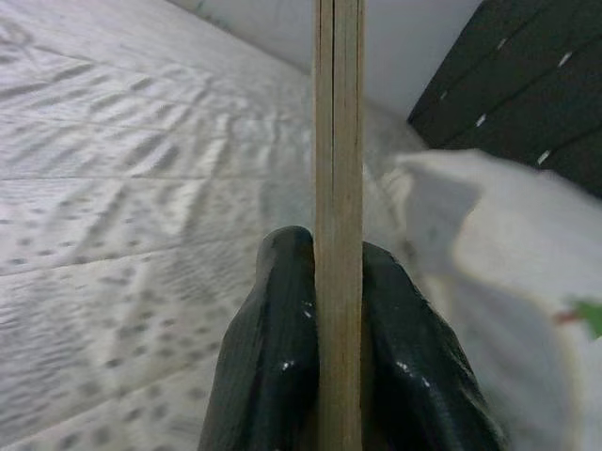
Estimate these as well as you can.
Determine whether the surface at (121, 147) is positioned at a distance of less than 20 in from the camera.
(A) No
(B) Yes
B

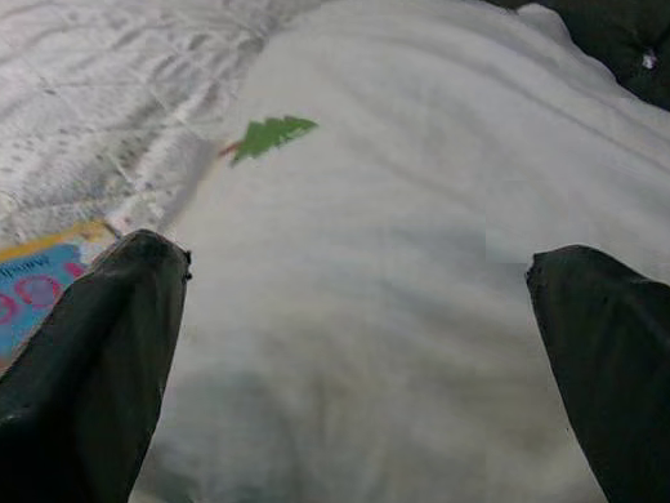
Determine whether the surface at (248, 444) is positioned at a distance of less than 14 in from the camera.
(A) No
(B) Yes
B

